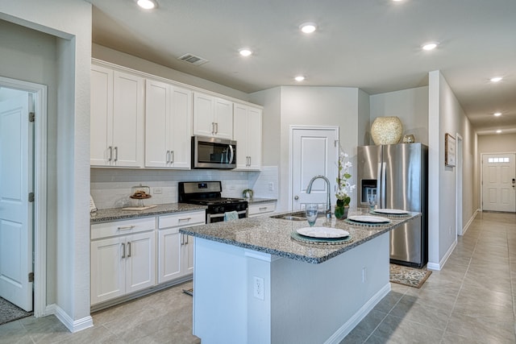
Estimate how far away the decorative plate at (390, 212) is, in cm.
269.7
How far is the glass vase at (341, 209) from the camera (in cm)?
248.2
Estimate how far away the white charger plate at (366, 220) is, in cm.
230.9
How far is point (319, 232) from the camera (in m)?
1.797
